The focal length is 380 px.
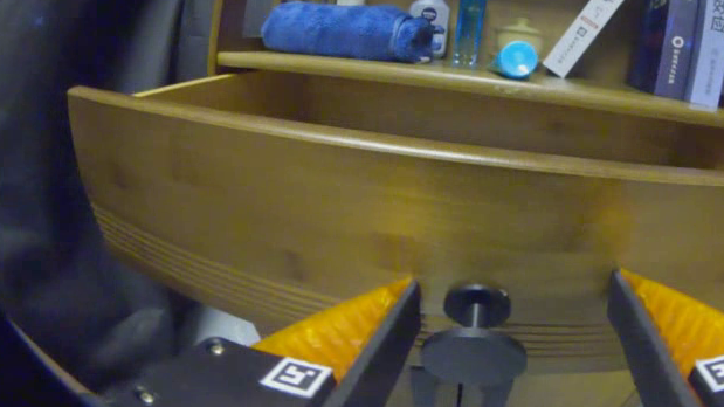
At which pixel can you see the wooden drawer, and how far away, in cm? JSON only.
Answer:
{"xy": [462, 204], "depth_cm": 13.7}

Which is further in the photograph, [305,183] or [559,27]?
[559,27]

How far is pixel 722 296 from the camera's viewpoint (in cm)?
12.3

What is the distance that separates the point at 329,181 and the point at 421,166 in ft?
0.125

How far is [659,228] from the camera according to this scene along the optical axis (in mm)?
117

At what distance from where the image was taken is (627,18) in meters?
0.416

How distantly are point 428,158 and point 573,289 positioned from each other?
0.291ft

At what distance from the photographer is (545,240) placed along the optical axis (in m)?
0.134

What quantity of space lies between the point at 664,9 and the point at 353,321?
17.32 inches

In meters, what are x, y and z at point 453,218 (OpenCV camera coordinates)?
(0.034, 0.006, 0.141)

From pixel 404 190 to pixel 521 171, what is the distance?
0.143ft

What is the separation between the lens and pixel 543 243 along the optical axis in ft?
0.443

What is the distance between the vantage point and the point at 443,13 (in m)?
0.477

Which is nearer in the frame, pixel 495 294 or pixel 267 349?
pixel 267 349

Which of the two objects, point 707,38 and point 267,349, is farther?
point 707,38

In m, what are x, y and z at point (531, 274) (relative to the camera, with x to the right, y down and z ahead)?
(0.066, 0.035, 0.143)

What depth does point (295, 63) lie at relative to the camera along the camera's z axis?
0.306 m

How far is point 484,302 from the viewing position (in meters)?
0.148

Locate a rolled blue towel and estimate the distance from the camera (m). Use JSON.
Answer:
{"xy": [339, 30], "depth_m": 0.330}

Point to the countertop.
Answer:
[483, 74]
